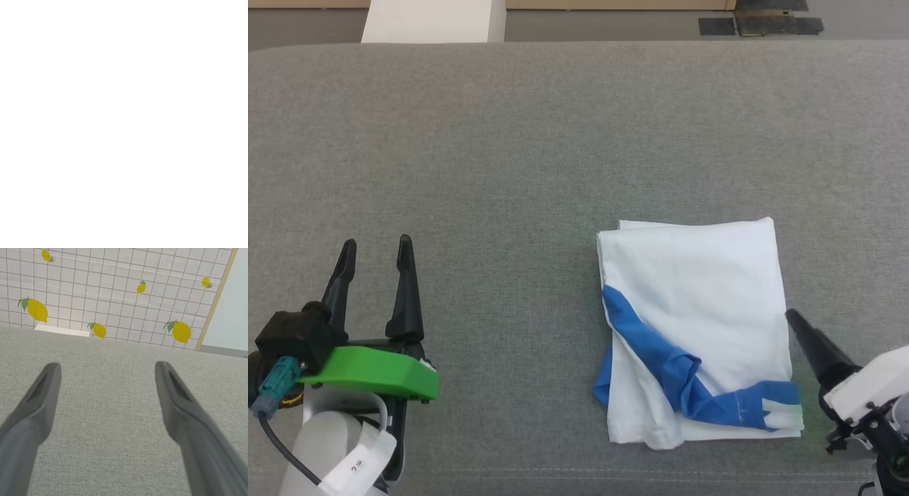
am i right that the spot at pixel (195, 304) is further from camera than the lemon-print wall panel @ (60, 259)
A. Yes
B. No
A
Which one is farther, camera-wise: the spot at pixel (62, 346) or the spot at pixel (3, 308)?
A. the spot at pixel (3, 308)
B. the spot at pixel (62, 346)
A
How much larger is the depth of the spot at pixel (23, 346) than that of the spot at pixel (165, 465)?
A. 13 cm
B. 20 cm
A
